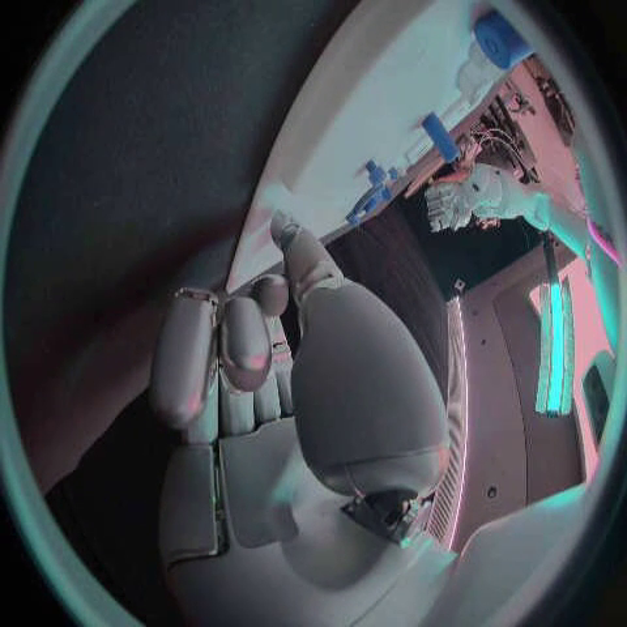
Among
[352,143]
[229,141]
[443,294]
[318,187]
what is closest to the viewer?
[229,141]

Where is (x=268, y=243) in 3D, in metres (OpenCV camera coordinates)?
(-0.035, -0.050, 0.148)

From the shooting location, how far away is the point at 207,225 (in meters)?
0.082

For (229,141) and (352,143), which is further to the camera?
(352,143)

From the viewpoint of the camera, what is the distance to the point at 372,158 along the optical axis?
0.364ft

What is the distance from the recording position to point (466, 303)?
2173 mm

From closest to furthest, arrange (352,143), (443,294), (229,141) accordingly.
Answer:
1. (229,141)
2. (352,143)
3. (443,294)

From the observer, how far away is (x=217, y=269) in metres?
0.127

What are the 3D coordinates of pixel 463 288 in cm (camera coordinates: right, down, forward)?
(262.4, -35.2, 229.1)

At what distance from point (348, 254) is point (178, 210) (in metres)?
1.141

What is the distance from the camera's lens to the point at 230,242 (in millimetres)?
112

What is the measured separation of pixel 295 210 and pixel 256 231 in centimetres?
3.6

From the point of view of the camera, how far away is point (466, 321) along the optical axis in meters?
1.993

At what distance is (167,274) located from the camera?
83 mm

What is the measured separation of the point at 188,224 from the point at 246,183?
3.4 cm

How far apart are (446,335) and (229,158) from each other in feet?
8.625

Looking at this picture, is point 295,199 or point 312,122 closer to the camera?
point 312,122

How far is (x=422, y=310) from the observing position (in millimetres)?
1615

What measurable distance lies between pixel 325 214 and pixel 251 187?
129mm

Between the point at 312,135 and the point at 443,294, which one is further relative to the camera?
the point at 443,294

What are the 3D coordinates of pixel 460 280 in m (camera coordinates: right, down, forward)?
(2.558, -0.455, 2.288)

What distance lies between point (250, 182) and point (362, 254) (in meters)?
1.262

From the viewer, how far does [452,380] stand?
1.452m
